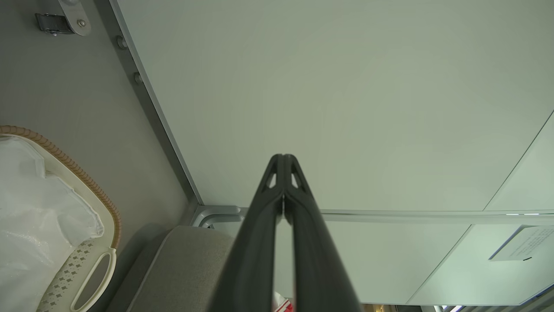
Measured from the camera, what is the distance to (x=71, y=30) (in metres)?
0.388

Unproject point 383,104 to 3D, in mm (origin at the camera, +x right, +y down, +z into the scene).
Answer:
(277, -118, 549)

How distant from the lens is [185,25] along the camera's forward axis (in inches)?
19.24

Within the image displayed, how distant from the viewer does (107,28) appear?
52.9 centimetres

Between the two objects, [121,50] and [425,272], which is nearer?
[121,50]

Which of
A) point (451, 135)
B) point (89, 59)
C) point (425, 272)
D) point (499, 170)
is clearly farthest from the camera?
point (425, 272)

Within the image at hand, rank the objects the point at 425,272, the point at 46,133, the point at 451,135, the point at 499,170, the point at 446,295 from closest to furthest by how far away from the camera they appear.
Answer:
the point at 46,133
the point at 451,135
the point at 499,170
the point at 425,272
the point at 446,295

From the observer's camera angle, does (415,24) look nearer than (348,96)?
Yes

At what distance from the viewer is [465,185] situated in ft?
2.232

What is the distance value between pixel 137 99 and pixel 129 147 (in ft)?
0.500

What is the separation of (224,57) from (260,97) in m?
0.135

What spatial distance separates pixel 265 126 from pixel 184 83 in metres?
0.254

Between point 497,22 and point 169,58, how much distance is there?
746 mm

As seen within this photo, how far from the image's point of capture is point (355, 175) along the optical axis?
718 millimetres

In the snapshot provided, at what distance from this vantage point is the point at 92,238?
39.2 cm

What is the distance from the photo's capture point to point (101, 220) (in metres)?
0.397

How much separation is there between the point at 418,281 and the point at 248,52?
139.0 cm

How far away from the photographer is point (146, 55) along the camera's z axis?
0.539 meters

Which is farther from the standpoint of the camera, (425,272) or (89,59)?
(425,272)

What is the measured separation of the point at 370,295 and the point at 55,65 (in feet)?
5.678

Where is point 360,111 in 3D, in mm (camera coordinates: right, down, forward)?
(225, -104, 570)

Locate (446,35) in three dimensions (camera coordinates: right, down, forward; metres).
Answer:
(0.360, -0.243, 0.437)

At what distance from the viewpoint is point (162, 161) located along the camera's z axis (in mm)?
754
